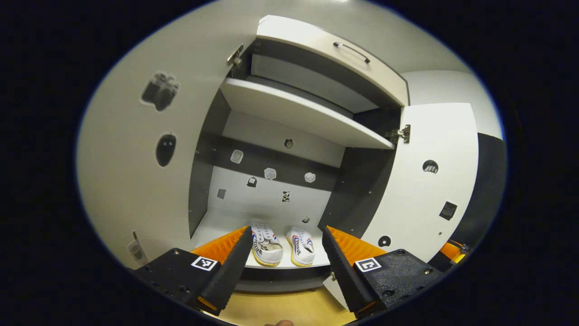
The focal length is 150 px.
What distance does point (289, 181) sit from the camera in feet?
1.745

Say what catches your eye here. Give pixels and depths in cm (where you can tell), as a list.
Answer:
- drawer [334, 56]
- open shoe cabinet [289, 181]: 53.2 cm
- bottom shelf [217, 229]: 36.6 cm

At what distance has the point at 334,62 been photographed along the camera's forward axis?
257 millimetres

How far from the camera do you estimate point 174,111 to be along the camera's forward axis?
0.332 ft

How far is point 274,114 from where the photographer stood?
39.2cm

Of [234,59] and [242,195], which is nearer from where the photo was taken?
[234,59]

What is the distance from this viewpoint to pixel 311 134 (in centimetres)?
52.3

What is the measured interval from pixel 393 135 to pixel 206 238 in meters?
0.631

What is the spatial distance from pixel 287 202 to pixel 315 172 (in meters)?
0.170

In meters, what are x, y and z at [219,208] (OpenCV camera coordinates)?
(-0.261, 0.183, 0.474)

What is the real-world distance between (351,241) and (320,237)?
0.479 meters

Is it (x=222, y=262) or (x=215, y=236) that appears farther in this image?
(x=215, y=236)

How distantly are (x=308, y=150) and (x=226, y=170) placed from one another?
306 millimetres

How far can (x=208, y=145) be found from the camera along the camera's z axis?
33.0cm

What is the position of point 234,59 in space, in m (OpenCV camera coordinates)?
(-0.098, -0.214, 0.180)

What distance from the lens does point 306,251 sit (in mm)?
316

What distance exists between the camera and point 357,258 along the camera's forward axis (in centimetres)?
7.4

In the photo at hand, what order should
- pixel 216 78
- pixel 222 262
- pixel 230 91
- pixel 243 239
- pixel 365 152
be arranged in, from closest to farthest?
1. pixel 222 262
2. pixel 243 239
3. pixel 216 78
4. pixel 230 91
5. pixel 365 152
